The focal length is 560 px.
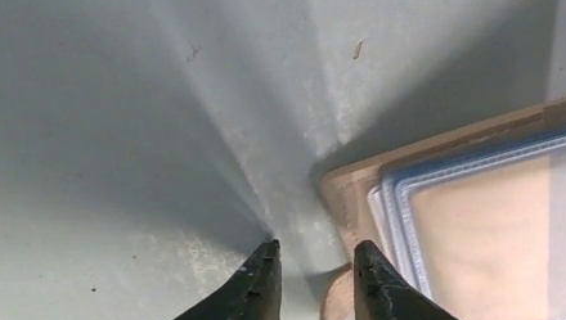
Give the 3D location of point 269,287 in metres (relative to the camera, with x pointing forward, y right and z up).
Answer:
(0.122, -0.003, -0.028)

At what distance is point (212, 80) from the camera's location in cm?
11.3

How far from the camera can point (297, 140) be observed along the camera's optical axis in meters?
0.131

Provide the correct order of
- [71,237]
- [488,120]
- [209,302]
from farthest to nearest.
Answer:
1. [488,120]
2. [71,237]
3. [209,302]

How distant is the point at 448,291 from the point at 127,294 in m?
0.089

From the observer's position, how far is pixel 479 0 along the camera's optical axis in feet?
0.407

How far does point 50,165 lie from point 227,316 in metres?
0.049

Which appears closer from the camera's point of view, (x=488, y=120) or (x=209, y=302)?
(x=209, y=302)

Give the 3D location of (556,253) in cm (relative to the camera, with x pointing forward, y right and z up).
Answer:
(15.3, 7.9, -2.7)

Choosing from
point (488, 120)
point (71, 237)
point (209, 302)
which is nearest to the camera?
point (209, 302)

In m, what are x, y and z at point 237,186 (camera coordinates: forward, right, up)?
(0.132, -0.011, -0.007)

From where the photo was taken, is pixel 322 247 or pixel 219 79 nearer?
pixel 219 79

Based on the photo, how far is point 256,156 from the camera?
0.423 feet

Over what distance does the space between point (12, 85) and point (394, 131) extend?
85 millimetres

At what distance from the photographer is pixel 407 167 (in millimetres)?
137

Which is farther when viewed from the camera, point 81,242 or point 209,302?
point 81,242

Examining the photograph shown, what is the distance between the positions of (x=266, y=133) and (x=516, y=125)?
0.062 meters

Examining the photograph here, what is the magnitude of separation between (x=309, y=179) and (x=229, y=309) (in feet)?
0.167

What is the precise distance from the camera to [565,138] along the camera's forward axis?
0.129m

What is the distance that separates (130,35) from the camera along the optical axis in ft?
0.335

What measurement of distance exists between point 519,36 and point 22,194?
11.9 centimetres

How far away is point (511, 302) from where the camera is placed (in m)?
0.164

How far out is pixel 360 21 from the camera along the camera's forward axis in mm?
117
